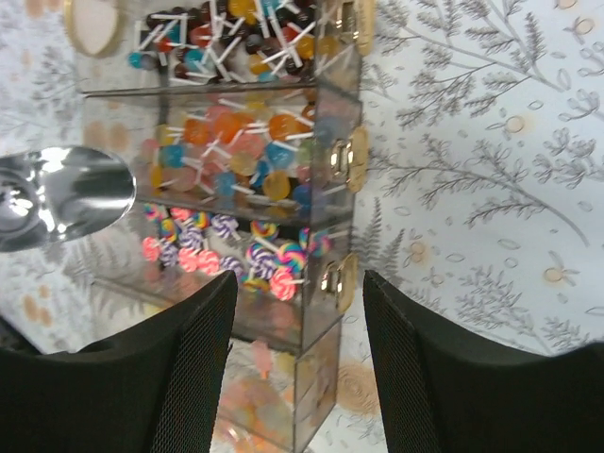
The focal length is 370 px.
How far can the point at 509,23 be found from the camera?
205mm

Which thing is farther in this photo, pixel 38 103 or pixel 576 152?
pixel 38 103

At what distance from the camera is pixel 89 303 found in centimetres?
45.7

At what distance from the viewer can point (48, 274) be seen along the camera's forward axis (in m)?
0.50

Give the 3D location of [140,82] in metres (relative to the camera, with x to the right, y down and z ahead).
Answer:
(-0.156, -0.142, 0.353)

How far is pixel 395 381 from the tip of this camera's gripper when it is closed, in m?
0.06

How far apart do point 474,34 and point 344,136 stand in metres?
0.09

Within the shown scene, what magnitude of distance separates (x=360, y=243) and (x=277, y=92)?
0.12 meters

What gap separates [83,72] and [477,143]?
39.9cm

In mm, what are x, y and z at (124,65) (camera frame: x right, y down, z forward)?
(-175, -162, 361)

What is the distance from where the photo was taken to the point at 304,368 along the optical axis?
0.24 m

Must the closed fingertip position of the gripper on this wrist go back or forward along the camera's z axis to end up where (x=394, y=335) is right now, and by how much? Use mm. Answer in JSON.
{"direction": "back", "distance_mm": 50}

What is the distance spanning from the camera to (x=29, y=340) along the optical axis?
1.813ft

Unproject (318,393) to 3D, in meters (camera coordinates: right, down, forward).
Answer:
(0.012, 0.116, 0.264)

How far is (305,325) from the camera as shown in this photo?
0.739 ft

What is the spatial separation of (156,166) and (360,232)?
0.21 metres

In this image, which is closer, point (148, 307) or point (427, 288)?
point (427, 288)

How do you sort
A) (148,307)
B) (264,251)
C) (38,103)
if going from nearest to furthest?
(264,251)
(148,307)
(38,103)

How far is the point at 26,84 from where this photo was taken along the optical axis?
1.478 feet

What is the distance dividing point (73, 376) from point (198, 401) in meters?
0.06

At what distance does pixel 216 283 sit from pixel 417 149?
0.17m

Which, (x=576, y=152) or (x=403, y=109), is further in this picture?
(x=403, y=109)

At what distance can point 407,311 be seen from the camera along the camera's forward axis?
0.10 m

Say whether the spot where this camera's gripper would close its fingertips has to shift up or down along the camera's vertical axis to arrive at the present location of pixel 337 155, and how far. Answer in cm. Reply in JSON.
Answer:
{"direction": "up", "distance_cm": 6.5}

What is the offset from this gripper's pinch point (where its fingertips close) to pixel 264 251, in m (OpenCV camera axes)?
(-0.029, -0.002, 0.148)

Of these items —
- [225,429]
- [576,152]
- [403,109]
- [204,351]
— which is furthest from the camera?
[225,429]

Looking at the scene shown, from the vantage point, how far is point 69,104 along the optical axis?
0.41m
